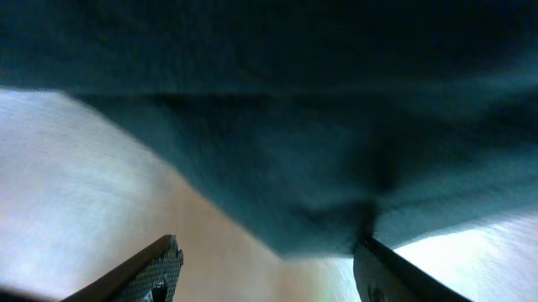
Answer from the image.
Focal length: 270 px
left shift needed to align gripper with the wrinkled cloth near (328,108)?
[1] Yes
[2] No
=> [2]
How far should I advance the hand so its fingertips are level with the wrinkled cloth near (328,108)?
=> 0.5 centimetres
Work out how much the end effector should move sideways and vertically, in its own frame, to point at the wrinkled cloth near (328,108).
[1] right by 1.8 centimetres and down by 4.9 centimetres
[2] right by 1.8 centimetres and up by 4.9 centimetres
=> [2]
